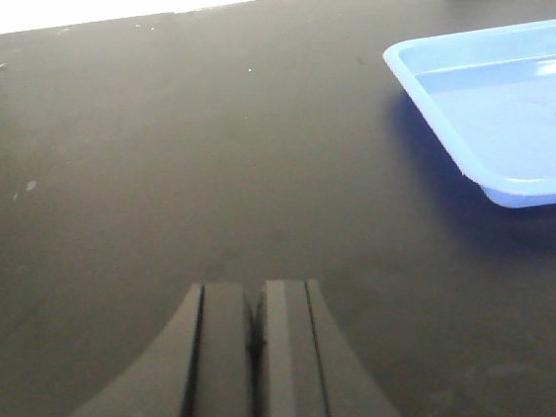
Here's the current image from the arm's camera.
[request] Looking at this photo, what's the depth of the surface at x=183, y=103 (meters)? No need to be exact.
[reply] 0.50m
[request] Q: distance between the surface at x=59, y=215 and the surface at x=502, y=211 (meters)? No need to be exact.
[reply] 0.31m
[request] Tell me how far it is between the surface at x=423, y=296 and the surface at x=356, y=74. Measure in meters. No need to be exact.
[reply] 0.30m
